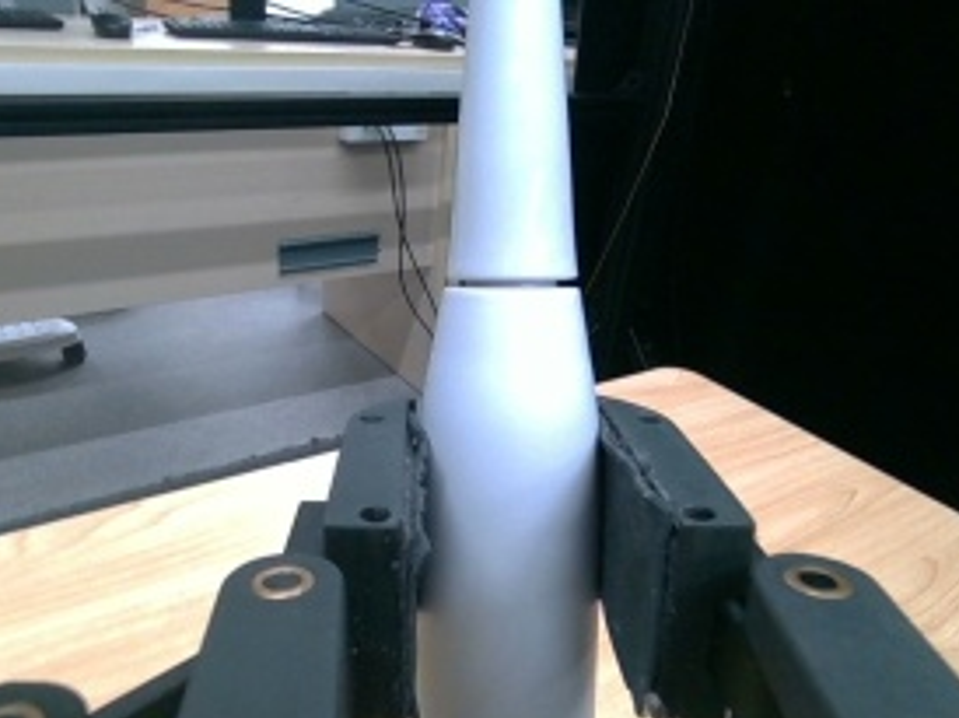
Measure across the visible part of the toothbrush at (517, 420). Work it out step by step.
True size: about 2.1 cm
Edges: (421, 419), (596, 421)
Size in pixels = sqrt((596 - 421)^2 + (421 - 419)^2) = 175 px
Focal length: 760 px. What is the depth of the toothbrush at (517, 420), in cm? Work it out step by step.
Depth = focal length * true size / size in pixels = 760 * 2.1 / 175 = 9.1 cm
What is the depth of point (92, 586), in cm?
35.5
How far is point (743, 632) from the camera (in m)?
0.07
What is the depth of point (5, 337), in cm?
159.1
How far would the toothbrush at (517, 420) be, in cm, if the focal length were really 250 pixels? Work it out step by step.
Depth = focal length * true size / size in pixels = 250 * 2.1 / 175 = 3.0 cm
